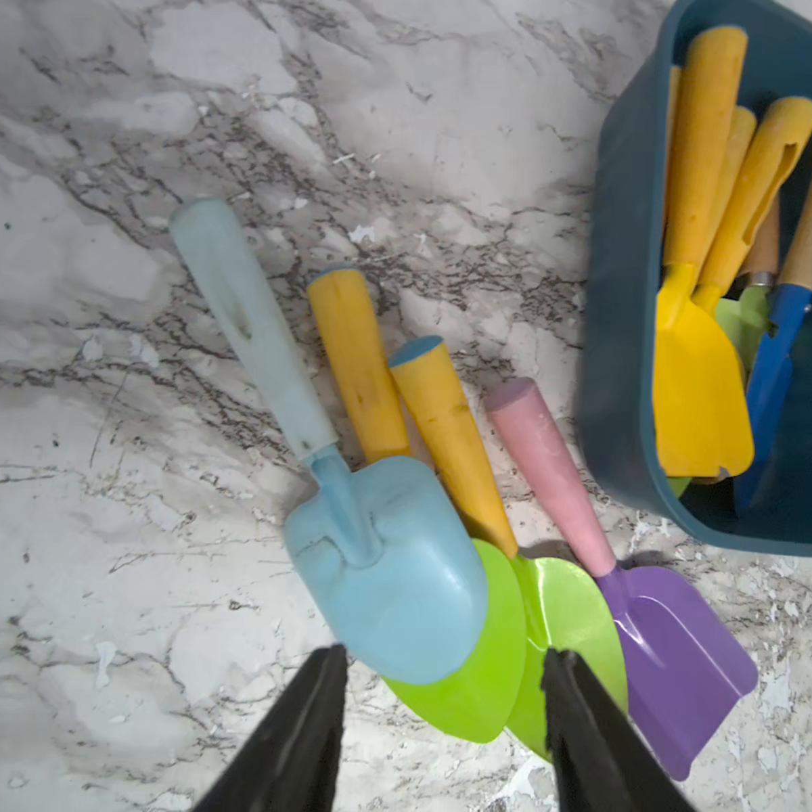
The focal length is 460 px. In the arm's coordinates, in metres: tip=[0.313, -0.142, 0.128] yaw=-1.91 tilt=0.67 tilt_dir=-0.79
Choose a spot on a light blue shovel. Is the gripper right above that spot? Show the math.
Light blue shovel: pixel (391, 584)
Going straight down, the gripper lands at: (368, 581)
Offset right in the image ≈ 0.008 m
Offset up in the image ≈ -0.002 m
Image right, in the arm's axes = (cos(yaw), sin(yaw)) = (cos(-1.91), sin(-1.91)) = (-0.333, -0.943)
Image up, in the arm's axes = (-sin(yaw), cos(yaw)) = (0.943, -0.333)
Move = offset right × image right + offset up × image up = 0.008 × (-0.333, -0.943) + (-0.002) × (0.943, -0.333) = (-0.005, -0.007) m
New position = tip + move = (0.313, -0.142) + (-0.005, -0.007) = (0.308, -0.149) m
Distance to move = √((-0.005)² + (-0.007)²) = 0.009 m
Lined up (within 0.02 m)? 0.009 < 0.02, so yes
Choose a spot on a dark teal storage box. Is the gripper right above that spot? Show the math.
Dark teal storage box: pixel (617, 367)
Going straight down, the gripper lands at: (368, 581)
Offset right in the image ≈ 0.105 m
Offset up in the image ≈ 0.083 m
Image right, in the arm's axes = (cos(yaw), sin(yaw)) = (cos(-1.91), sin(-1.91)) = (-0.333, -0.943)
Image up, in the arm's axes = (-sin(yaw), cos(yaw)) = (0.943, -0.333)
Move = offset right × image right + offset up × image up = 0.105 × (-0.333, -0.943) + 0.083 × (0.943, -0.333) = (0.043, -0.127) m
New position = tip + move = (0.313, -0.142) + (0.043, -0.127) = (0.356, -0.269) m
Distance to move = √(0.043² + (-0.127)²) = 0.134 m
Lined up (within 0.02 m)? 0.134 ≥ 0.02, so no
